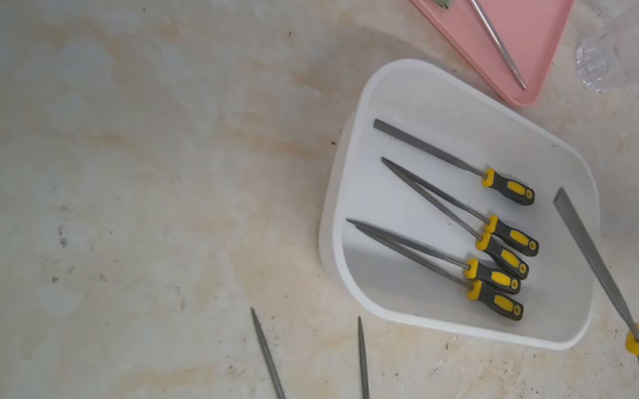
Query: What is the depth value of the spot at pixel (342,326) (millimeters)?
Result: 287mm from the camera.
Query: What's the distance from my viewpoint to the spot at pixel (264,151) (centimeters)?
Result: Roughly 28.4cm from the viewpoint.
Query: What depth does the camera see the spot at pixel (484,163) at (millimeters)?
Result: 339mm or so.
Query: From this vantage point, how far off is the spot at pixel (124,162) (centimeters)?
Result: It's about 25.9cm away.
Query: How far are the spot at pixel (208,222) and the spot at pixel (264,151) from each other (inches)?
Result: About 2.2in.
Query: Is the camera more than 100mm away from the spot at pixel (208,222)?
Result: Yes.
